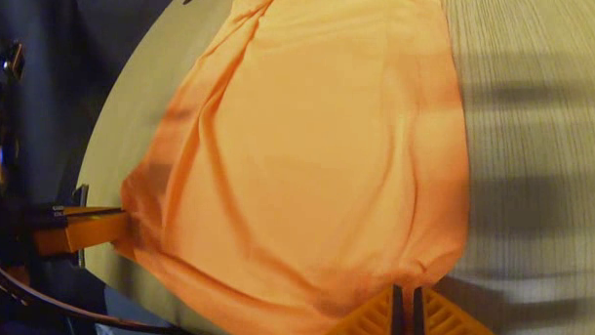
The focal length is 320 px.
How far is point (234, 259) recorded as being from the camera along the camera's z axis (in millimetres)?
207

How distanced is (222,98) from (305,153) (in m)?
0.122

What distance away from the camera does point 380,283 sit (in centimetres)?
15.2

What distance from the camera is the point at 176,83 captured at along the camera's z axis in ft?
1.229

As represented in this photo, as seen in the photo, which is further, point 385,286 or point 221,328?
point 221,328

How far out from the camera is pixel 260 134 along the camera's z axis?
23.8cm

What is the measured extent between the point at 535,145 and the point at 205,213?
23.2cm

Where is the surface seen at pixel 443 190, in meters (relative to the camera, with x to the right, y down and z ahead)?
(0.078, 0.015, 0.154)

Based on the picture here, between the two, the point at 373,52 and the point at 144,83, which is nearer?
the point at 373,52

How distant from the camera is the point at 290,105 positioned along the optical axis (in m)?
0.235

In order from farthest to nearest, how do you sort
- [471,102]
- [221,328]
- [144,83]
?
[144,83]
[221,328]
[471,102]

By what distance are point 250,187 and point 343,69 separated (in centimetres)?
11.9

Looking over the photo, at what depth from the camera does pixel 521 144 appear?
140 millimetres

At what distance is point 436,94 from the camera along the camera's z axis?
0.178m

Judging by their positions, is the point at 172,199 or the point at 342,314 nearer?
the point at 342,314

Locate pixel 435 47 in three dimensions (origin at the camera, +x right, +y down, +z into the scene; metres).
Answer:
(0.093, -0.099, 0.192)

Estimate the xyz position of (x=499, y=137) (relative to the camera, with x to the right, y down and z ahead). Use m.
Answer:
(0.113, -0.020, 0.149)

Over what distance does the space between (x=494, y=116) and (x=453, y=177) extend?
0.051 metres

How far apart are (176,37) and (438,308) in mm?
558

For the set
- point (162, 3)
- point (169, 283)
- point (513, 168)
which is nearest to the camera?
point (513, 168)

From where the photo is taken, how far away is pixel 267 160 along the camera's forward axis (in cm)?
22.4

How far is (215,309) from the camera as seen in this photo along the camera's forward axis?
0.675 ft

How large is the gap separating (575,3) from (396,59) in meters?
0.169
